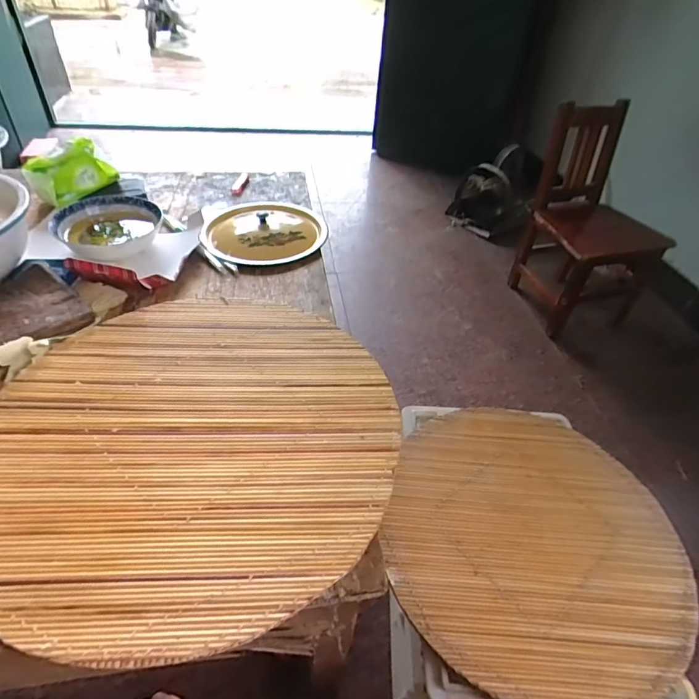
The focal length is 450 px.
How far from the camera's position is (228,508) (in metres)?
0.44

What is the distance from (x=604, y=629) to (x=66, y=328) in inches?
31.46

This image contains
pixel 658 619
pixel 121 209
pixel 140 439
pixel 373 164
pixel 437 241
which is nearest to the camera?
pixel 140 439

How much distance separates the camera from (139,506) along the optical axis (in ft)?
1.42

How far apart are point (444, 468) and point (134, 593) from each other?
18.85 inches

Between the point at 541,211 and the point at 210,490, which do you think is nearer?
the point at 210,490

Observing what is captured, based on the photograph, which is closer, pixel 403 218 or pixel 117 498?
pixel 117 498

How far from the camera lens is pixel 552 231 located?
3.904 ft

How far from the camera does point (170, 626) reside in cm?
36.0

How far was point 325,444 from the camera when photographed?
0.50 metres

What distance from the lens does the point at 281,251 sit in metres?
0.78

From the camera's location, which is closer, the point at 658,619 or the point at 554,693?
the point at 554,693

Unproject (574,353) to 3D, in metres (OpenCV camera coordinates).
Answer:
(0.638, 0.011, 1.273)

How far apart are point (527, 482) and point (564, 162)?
0.96 meters

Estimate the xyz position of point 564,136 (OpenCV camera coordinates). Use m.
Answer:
(0.577, -0.574, 1.208)

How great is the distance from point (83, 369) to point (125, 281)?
17.0 centimetres

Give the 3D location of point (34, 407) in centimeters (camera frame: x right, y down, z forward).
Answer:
(-35.6, 6.6, 50.7)

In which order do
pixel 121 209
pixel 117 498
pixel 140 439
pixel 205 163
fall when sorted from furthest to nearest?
pixel 205 163 > pixel 121 209 > pixel 140 439 > pixel 117 498

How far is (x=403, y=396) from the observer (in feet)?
3.77

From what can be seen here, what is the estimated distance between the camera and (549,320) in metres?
1.28

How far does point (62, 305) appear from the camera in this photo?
623 millimetres

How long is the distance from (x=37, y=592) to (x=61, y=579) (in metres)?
0.02

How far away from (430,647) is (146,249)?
74.4 centimetres
